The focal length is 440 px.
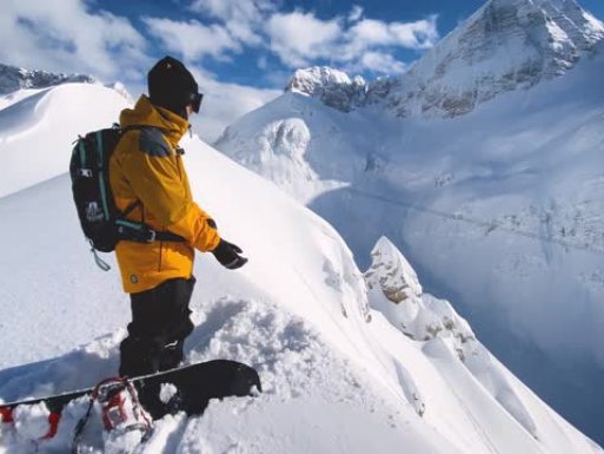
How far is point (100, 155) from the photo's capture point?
8.23 ft

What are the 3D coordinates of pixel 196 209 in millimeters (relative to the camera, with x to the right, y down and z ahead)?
(-644, -107, 2664)

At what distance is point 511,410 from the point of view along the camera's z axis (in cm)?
3715

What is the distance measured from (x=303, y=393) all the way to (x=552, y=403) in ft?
211

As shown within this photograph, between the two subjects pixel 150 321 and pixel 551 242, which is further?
pixel 551 242

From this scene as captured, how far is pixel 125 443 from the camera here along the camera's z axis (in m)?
2.17

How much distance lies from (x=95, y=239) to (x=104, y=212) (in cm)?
17

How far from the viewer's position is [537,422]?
37109 mm

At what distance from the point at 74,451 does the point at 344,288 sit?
48.4 feet

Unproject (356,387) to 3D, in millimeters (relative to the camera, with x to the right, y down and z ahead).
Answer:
(336, 998, 2761)

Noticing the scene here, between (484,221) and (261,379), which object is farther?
(484,221)

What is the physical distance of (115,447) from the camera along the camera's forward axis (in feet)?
7.07

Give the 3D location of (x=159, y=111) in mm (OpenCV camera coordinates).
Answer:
(-849, -686, 2608)

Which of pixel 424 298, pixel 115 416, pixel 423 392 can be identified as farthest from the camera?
pixel 424 298

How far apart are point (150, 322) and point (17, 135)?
1091cm

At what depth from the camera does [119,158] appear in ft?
8.07

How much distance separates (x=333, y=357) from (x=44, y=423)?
5.74 ft

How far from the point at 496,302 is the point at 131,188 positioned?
75721mm

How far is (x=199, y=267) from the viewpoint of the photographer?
16.6 ft

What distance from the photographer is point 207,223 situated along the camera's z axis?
276 cm

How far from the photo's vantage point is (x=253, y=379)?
273 cm

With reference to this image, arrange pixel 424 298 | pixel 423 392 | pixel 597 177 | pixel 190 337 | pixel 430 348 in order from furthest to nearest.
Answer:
1. pixel 597 177
2. pixel 424 298
3. pixel 430 348
4. pixel 423 392
5. pixel 190 337

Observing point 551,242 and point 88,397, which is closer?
point 88,397
